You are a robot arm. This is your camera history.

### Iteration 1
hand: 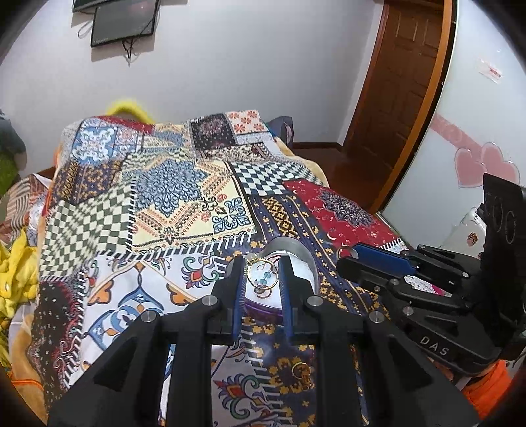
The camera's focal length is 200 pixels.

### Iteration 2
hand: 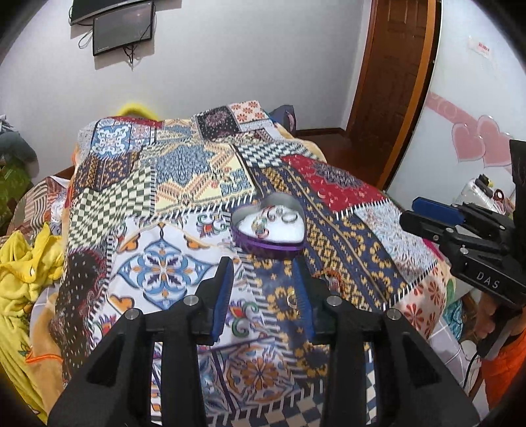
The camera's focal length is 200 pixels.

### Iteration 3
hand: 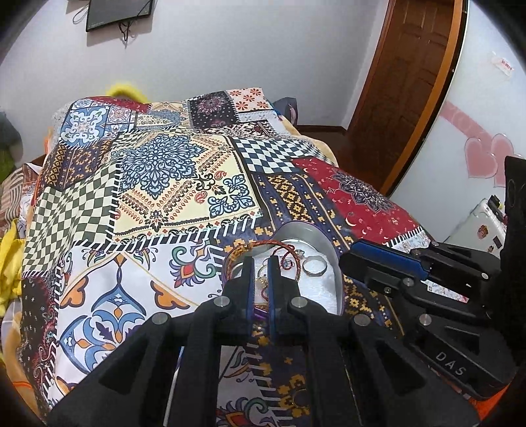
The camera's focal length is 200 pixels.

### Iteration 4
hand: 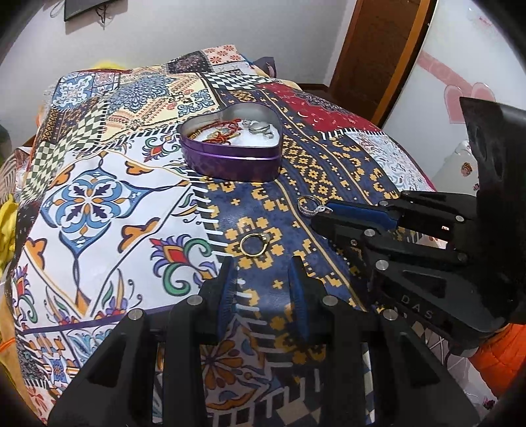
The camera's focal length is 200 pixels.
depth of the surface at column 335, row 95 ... 71.0 in
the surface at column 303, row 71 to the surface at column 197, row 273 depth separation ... 59.2 in
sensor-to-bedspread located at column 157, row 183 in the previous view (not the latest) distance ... 8.6 in
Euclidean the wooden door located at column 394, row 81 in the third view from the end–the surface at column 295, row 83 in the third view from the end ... 36.7 in
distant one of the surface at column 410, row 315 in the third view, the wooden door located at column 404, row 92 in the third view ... the wooden door located at column 404, row 92 in the third view
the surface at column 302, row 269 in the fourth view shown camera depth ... 4.0 in
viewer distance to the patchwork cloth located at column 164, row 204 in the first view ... 10.5 in
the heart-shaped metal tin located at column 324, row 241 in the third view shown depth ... 7.0 in
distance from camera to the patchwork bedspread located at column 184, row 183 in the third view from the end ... 12.9 in
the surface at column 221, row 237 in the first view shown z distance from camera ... 10.3 in
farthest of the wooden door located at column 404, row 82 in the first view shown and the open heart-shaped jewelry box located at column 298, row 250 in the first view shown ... the wooden door
